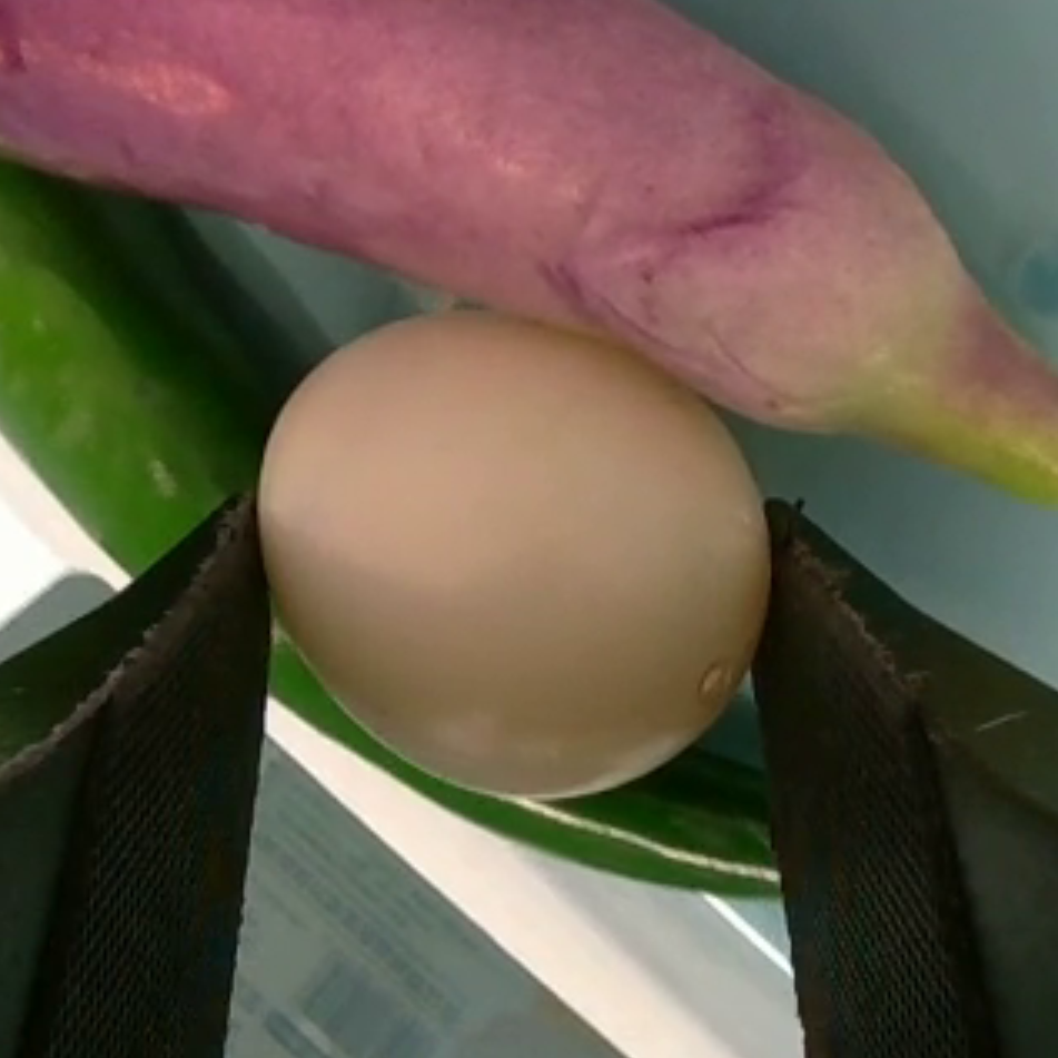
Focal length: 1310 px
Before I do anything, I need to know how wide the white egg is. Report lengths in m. 0.050 meters
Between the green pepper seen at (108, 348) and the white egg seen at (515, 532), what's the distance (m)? 0.066 meters
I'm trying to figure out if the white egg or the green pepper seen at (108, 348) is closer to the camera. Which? The white egg
